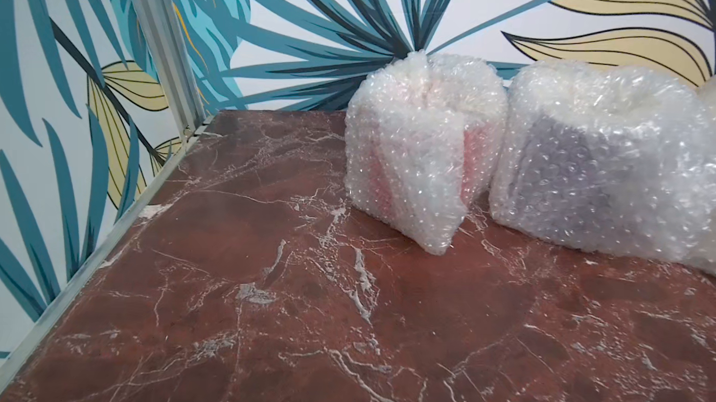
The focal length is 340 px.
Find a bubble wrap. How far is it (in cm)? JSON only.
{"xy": [443, 172], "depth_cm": 19.9}
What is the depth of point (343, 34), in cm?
41.8
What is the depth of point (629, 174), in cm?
20.8
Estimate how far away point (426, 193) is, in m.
0.20
